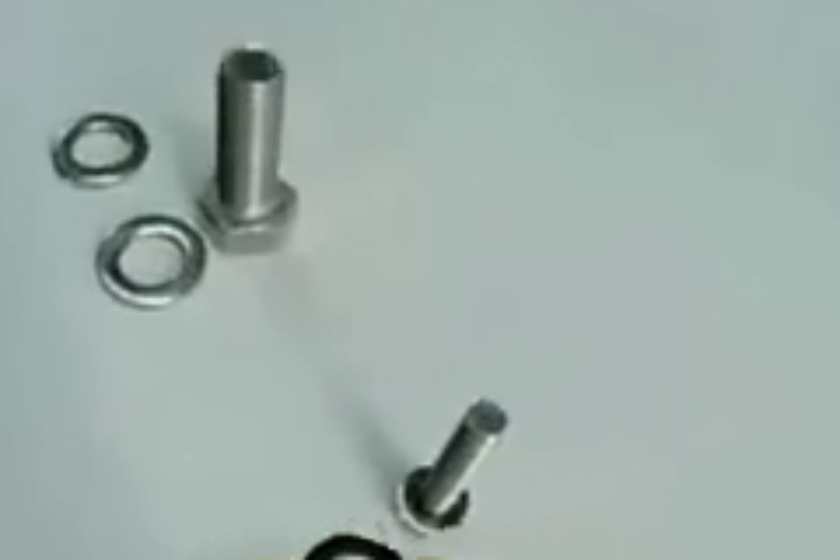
Input: How far from the camera would you say the washer @ 141,292 is? In cm, please. Roughly is fine.
Output: ~23 cm
Input: Grasp planning: width of the washer @ 141,292? In cm, please. Roughly is fine.
Output: ~4 cm
